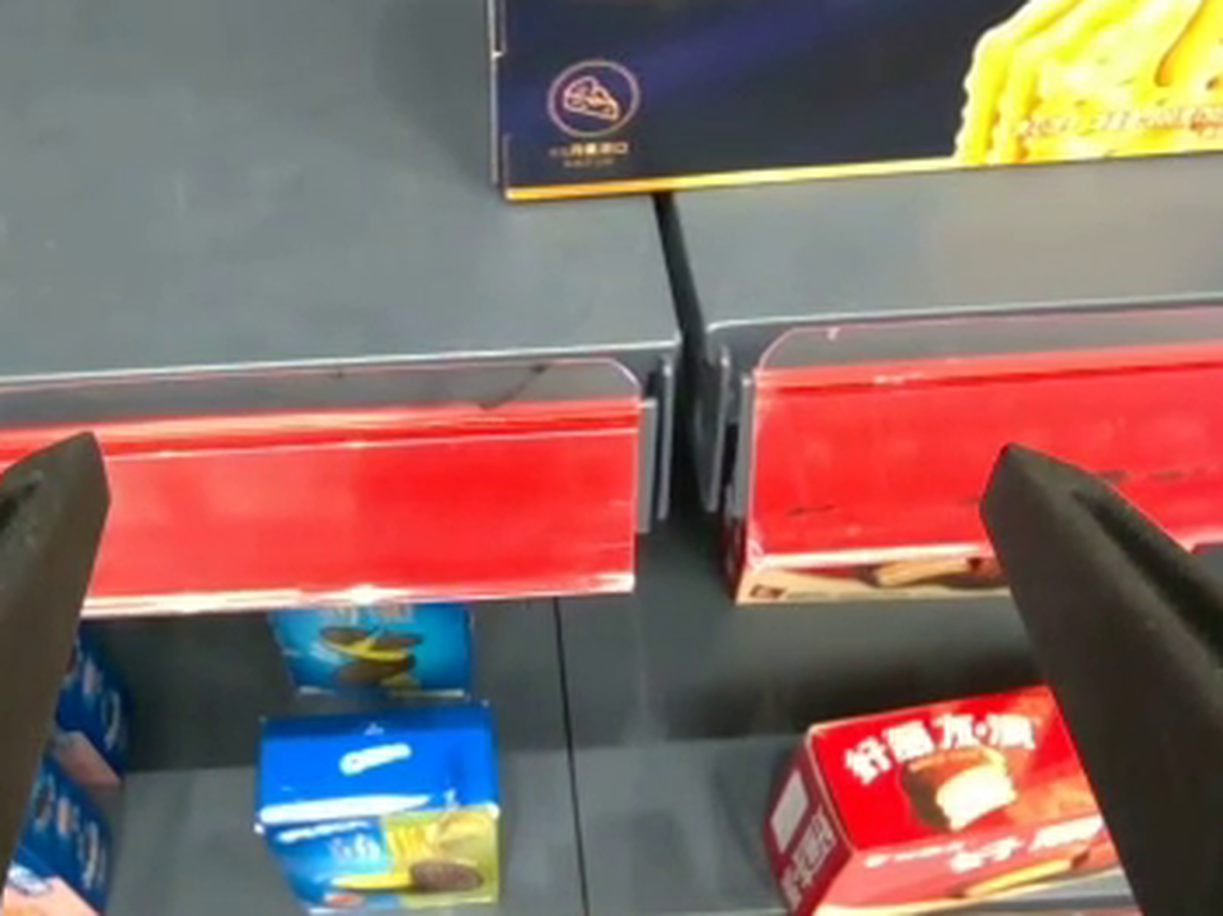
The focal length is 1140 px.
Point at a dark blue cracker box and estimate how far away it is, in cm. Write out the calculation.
Pixel: (381, 778)
Edge pixels: (258, 820), (494, 800)
Span in pixels = sqrt((494 - 258)^2 + (820 - 800)^2) = 237 px
Real span ≈ 9.4 cm
Depth = focal length * real span / span in pixels = 1140 * 9.4 / 237 = 45.2 cm
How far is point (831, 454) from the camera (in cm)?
21.1
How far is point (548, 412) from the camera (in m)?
0.20
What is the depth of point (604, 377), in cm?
20.3
